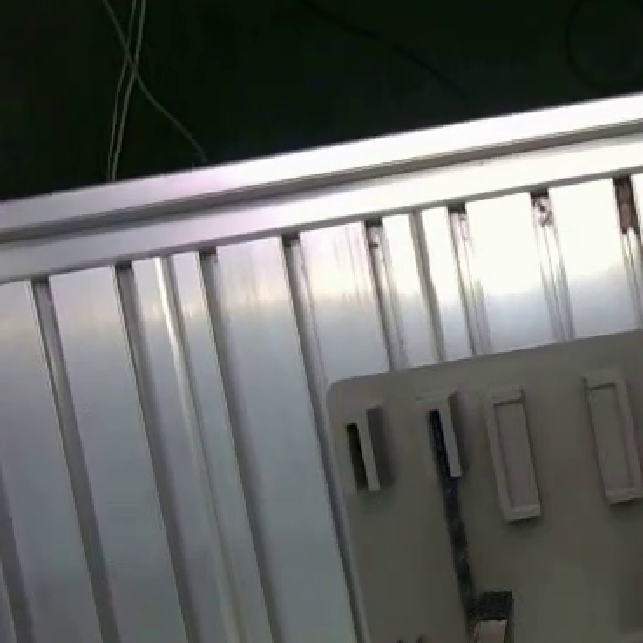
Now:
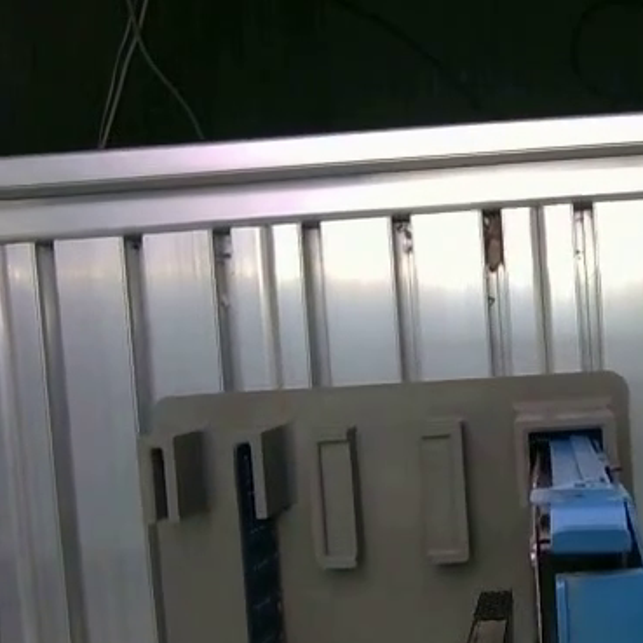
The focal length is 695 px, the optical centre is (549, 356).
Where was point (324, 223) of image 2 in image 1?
[469, 205]
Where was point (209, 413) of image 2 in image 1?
[383, 391]
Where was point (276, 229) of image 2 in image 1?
[424, 214]
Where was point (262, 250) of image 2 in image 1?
[413, 235]
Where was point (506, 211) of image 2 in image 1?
[635, 177]
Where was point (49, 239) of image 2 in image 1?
[212, 246]
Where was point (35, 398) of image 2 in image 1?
[212, 396]
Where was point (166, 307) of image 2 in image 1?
[328, 297]
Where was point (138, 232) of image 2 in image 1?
[295, 231]
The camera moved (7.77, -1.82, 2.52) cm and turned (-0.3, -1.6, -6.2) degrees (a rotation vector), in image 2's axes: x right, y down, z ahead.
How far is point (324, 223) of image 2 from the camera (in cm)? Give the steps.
Same point in image 1: (469, 205)
Lens distortion: small
Without the rotation = (469, 205) rotated by (0.3, 1.6, 6.2) degrees = (505, 195)
Parallax in x = 505 − 324 = 181 px
Pixels from centre = 505 − 549 = -44 px
Depth = (focal length × move right − pixels from centre × move ahead) / parallax = (695 × 7.77 − (-44) × 2.52) / 181 = (5400.15 − (-110.88)) / 181 = 5511.03 / 181 = 30.4 cm
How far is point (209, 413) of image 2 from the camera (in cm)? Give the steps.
Same point in image 1: (383, 391)
Lens distortion: small
Without the rotation = (383, 391) rotated by (0.3, 1.6, 6.2) degrees = (401, 370)
Parallax in x = 401 − 209 = 192 px
Pixels from centre = 401 − 549 = -148 px
Depth = (focal length × move right − pixels from centre × move ahead) / parallax = (695 × 7.77 − (-148) × 2.52) / 192 = (5400.15 − (-372.96)) / 192 = 5773.11 / 192 = 30.1 cm
